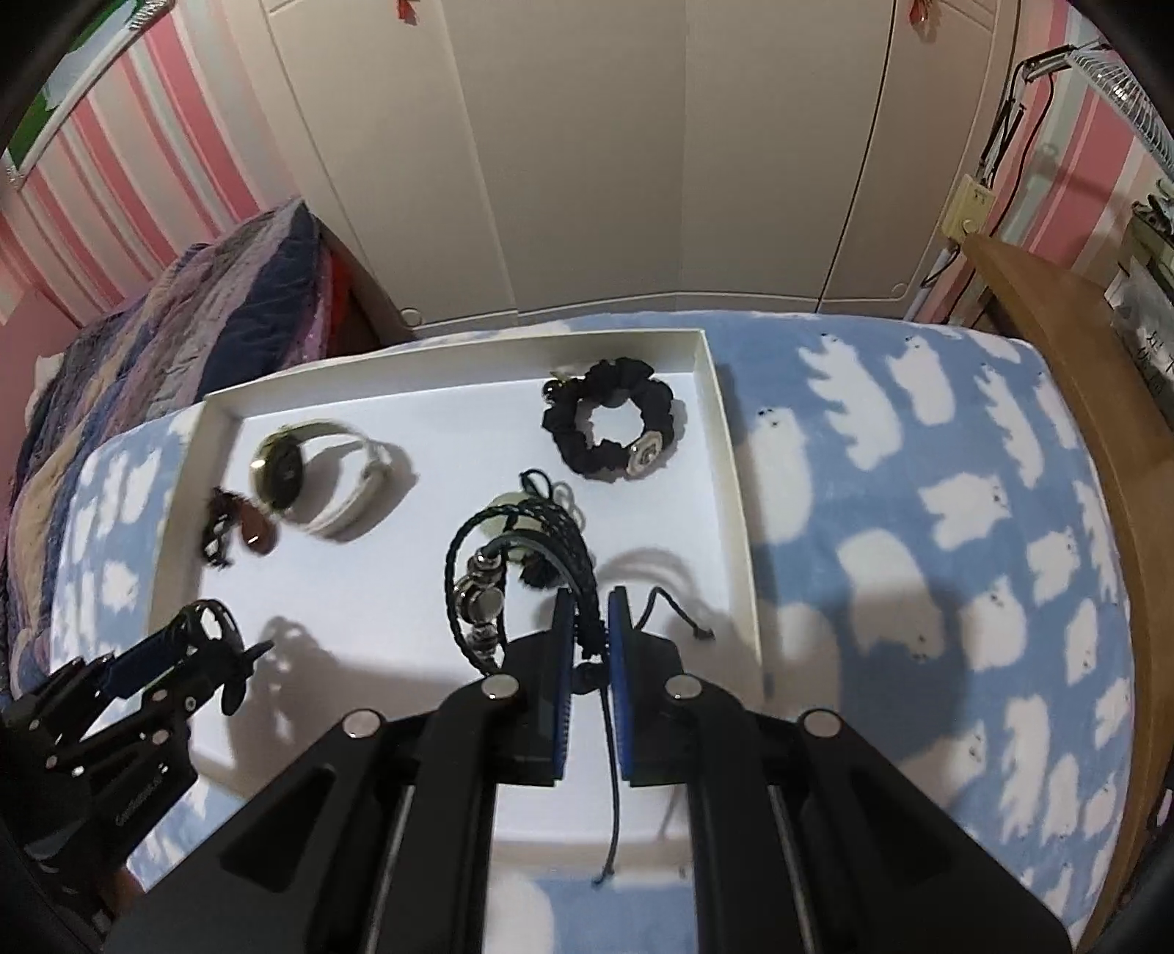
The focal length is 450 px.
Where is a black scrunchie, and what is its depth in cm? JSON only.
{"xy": [625, 376], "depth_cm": 21.9}
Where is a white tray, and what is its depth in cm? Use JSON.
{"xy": [352, 614], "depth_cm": 19.5}
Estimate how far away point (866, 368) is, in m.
0.23
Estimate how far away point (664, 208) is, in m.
0.82
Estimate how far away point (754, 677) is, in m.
0.15
